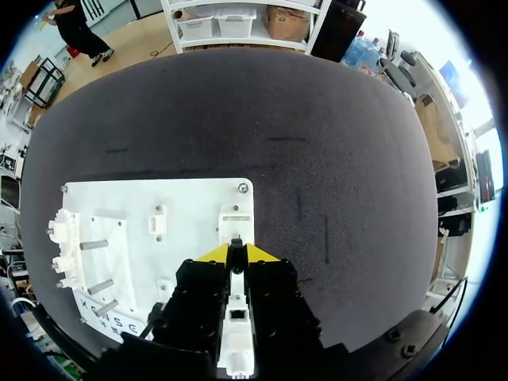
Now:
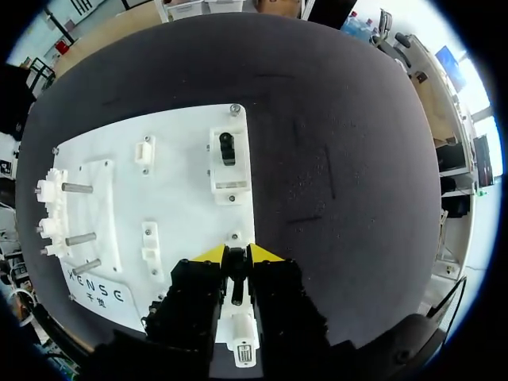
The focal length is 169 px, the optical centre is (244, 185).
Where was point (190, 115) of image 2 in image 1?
[199, 187]
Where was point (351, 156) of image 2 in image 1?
[349, 222]
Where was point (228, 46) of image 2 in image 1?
[238, 98]
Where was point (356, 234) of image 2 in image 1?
[345, 288]
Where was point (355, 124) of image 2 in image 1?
[358, 187]
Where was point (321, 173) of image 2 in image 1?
[318, 242]
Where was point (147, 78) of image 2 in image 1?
[153, 131]
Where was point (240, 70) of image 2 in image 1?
[248, 132]
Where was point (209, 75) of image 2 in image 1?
[218, 137]
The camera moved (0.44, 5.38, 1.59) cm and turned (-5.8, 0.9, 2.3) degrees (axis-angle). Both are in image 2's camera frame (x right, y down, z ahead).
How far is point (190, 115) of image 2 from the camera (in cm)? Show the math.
In image 1: (199, 187)
Lens distortion: too large to triangulate
Estimated depth ≈ 14.3 cm
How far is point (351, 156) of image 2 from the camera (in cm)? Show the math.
In image 1: (349, 222)
Lens distortion: too large to triangulate
Estimated depth ≈ 15.7 cm
